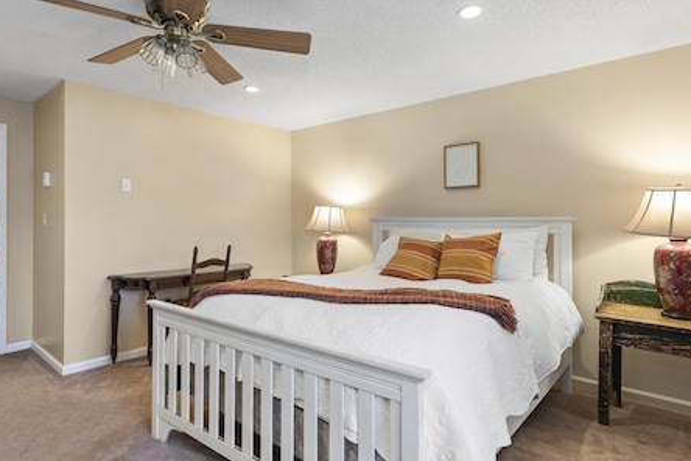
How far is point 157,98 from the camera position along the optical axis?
3.53 meters

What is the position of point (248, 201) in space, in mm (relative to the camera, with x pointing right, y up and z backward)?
(-1060, 308, -4411)

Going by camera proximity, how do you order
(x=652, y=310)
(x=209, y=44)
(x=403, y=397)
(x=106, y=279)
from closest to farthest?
(x=403, y=397), (x=209, y=44), (x=652, y=310), (x=106, y=279)

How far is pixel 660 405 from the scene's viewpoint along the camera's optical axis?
9.03 ft

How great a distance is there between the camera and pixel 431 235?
3.36 meters

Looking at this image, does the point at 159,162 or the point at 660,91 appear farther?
the point at 159,162

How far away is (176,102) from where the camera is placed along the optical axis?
3.64m

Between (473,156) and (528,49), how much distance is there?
0.96 metres

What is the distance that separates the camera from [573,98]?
3.06 meters

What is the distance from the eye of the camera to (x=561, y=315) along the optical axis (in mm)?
2554

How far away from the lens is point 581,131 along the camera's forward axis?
9.96 feet

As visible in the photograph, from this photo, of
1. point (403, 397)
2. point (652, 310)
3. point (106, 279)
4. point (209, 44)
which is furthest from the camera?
point (106, 279)

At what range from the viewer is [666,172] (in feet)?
9.05

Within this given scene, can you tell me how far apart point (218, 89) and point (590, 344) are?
11.0ft

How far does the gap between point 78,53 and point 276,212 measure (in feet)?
8.30

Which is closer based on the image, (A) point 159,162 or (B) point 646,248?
(B) point 646,248

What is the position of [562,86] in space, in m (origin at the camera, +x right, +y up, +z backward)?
(1.52, 1.02, -3.10)

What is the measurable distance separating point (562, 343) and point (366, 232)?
214cm

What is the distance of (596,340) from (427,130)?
2076 mm

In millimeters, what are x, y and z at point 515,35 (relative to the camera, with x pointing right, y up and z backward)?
(968, 1125, -2494)

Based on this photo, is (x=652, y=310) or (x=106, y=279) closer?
(x=652, y=310)

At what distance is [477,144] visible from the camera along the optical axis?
11.4 ft

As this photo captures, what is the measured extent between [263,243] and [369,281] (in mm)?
2091
